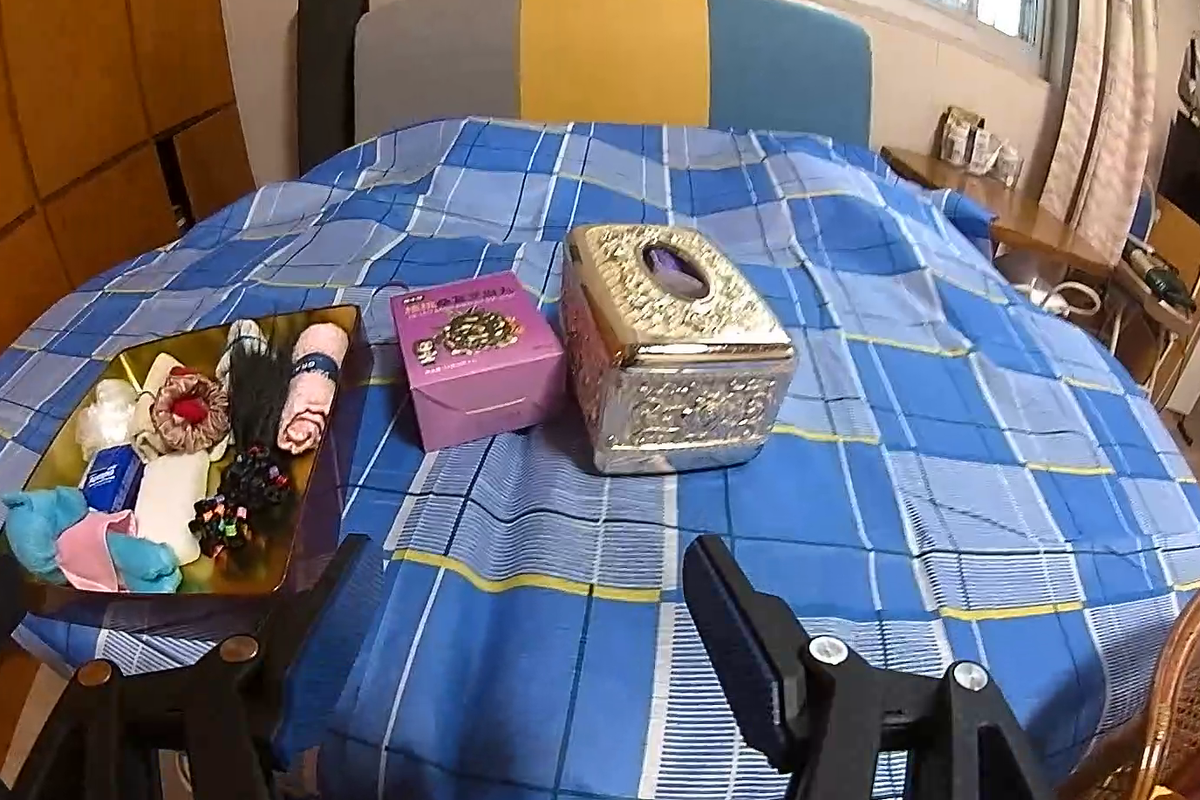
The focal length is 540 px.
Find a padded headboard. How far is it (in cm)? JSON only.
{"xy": [535, 51], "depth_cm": 91.9}
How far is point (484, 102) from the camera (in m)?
0.98
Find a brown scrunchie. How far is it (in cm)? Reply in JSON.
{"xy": [192, 406], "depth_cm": 34.1}
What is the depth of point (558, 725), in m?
0.22
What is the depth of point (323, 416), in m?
0.35
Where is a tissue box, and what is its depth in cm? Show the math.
Pixel: (482, 358)
Opposite edges: (406, 375), (558, 338)
Span in pixels = √((558 − 406)² + (375 − 338)²) = 156 px
Real span ≈ 10.2 cm
Distance from the camera = focal length × real span ÷ span in pixels = 540 × 10.2 ÷ 156 = 35.3 cm
